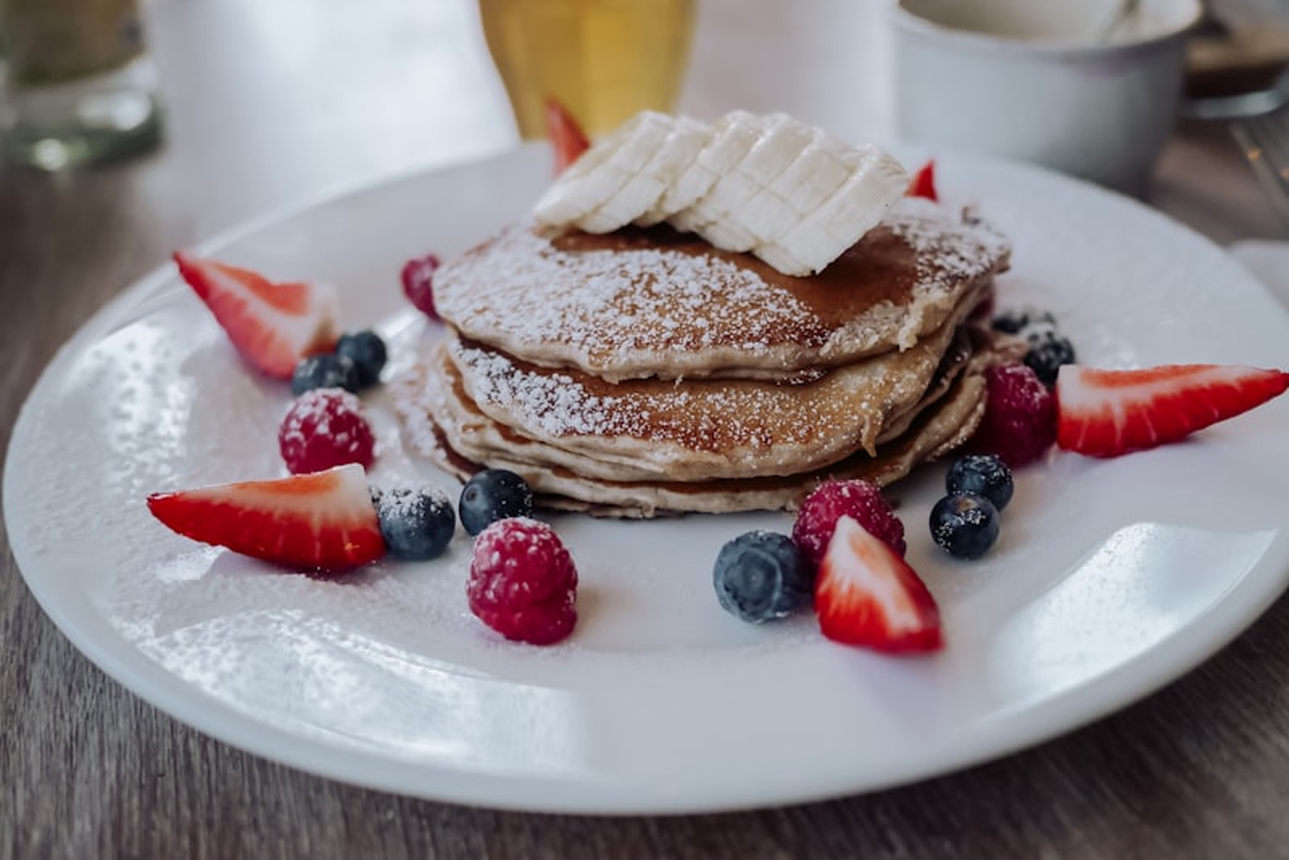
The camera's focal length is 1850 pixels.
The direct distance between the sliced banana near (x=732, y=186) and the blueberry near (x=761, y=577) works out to 3 inches.
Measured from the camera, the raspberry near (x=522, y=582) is 11 inches away.
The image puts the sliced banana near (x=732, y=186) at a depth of 13 inches.
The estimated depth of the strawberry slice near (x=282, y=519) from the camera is 12 inches.
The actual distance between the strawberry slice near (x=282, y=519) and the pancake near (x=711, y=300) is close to 3 inches.
